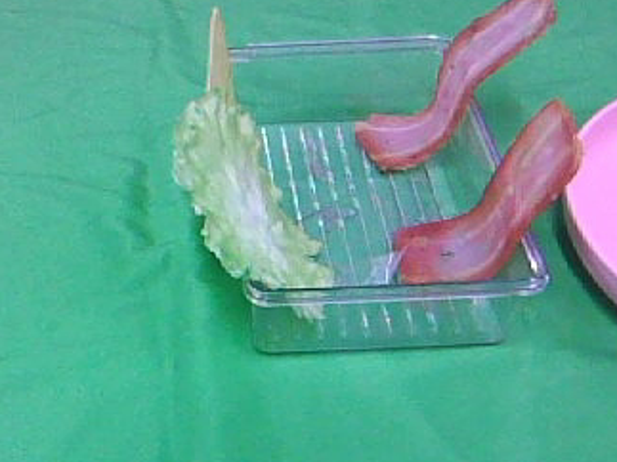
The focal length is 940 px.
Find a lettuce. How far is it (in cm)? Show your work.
Position in the image: (241, 210)
Endpoints: (187, 106), (285, 287)
Apparent size = sqrt((285 - 187)**2 + (287 - 106)**2) = 206 px
Actual size ~ 9.5 cm
Distance from the camera = focal length * actual size / apparent size = 940 * 9.5 / 206 = 43.3 cm
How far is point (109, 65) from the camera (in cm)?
60.7
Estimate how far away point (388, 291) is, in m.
0.416
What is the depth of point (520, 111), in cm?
56.9
